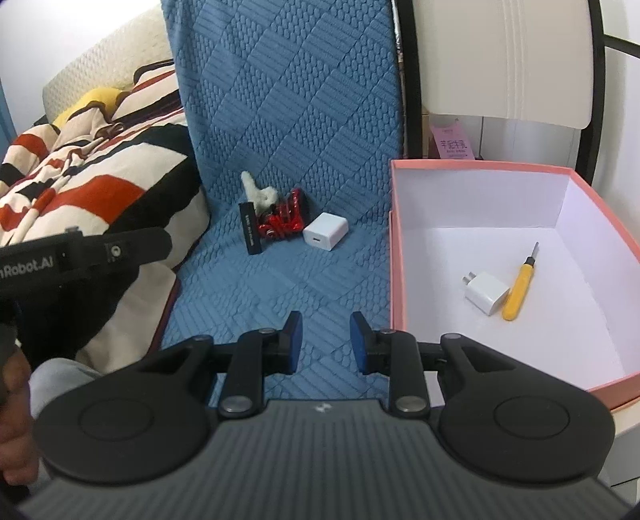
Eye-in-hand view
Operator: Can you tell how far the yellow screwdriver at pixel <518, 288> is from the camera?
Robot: Roughly 309 mm from the viewpoint.
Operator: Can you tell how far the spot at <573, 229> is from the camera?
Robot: Roughly 342 mm from the viewpoint.
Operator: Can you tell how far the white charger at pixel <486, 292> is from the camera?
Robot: Roughly 305 mm from the viewpoint.
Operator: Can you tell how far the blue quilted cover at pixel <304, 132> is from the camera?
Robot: Roughly 425 mm from the viewpoint.
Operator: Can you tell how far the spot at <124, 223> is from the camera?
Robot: Roughly 360 mm from the viewpoint.
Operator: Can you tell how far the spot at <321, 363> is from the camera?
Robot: Roughly 305 mm from the viewpoint.
